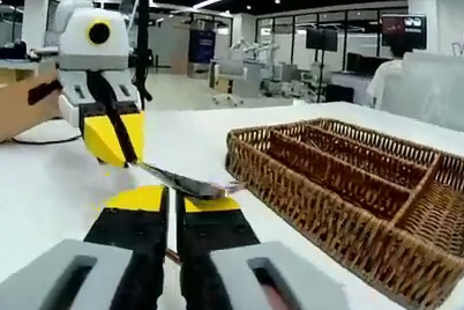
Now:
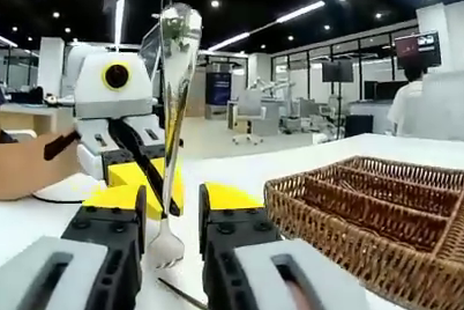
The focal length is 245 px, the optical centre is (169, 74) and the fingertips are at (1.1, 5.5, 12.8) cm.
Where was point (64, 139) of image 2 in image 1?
[46, 86]
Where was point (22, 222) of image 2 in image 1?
[0, 164]
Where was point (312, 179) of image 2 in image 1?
[277, 134]
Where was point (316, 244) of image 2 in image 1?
[274, 197]
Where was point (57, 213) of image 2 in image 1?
[36, 156]
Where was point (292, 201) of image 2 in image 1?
[253, 150]
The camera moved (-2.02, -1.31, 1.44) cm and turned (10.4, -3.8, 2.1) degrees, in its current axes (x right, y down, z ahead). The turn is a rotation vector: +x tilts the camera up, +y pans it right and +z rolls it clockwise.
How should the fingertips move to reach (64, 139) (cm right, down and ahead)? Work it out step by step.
In image 1: (46, 86)
Lens distortion: too large to triangulate
Estimated depth ≈ 23.8 cm
Right of the camera ≈ -11.3 cm
Down from the camera ≈ 6.9 cm
Offset = (right, down, depth) − fingertips = (-11.3, 6.9, 23.8) − (1.1, 5.5, 12.8) = (-12.4, 1.4, 11.0) cm
Between the fingers? no
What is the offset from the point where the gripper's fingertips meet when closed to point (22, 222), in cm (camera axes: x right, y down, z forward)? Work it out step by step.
In image 1: (0, 164)
Lens distortion: too large to triangulate
Estimated depth ≈ 22.4 cm
Right of the camera ≈ -18.5 cm
Down from the camera ≈ 18.6 cm
Offset = (right, down, depth) − fingertips = (-18.5, 18.6, 22.4) − (1.1, 5.5, 12.8) = (-19.6, 13.1, 9.6) cm
Between the fingers? no
